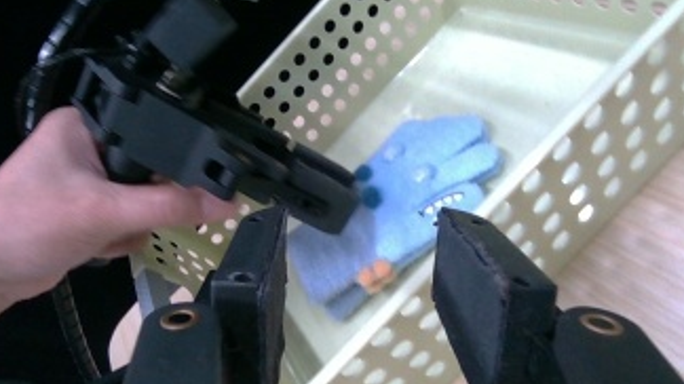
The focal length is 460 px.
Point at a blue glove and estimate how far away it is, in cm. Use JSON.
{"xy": [421, 176], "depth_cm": 25.6}
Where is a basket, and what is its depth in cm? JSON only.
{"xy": [594, 51], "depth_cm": 25.1}
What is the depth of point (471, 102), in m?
0.288
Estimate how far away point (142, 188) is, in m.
0.206
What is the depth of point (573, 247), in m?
0.196
